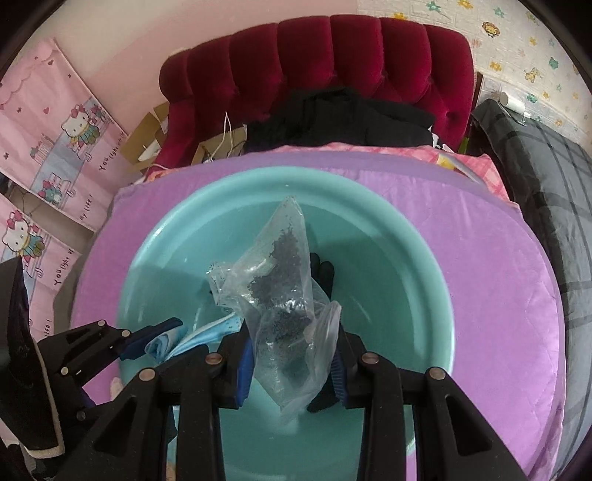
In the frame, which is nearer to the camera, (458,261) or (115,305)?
(458,261)

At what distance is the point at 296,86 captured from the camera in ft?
2.10

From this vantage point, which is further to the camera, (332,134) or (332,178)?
(332,134)

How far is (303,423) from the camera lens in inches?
6.97

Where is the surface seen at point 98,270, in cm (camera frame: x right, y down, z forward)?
(-36.0, 2.5, 31.1)

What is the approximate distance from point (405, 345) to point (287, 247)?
0.11m

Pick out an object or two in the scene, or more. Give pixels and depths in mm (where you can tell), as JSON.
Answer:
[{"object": "bed", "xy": [548, 178]}, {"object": "clear plastic bag", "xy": [285, 289]}, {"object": "dark red tufted sofa", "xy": [333, 59]}, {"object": "basin", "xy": [407, 259], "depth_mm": 139}]

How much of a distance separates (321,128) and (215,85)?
49.5 cm

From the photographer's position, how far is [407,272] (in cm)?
14.1

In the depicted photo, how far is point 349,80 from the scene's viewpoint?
59.1cm

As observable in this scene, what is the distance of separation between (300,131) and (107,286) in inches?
23.63

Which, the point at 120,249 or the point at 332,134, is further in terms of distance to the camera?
the point at 332,134

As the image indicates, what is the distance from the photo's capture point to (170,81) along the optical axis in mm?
624

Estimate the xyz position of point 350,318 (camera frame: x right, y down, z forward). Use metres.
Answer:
(0.057, 0.059, 0.208)

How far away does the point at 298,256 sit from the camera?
0.357 feet

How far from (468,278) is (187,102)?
1.04 m

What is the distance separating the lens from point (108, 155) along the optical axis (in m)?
0.90

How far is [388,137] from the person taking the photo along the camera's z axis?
0.55 meters
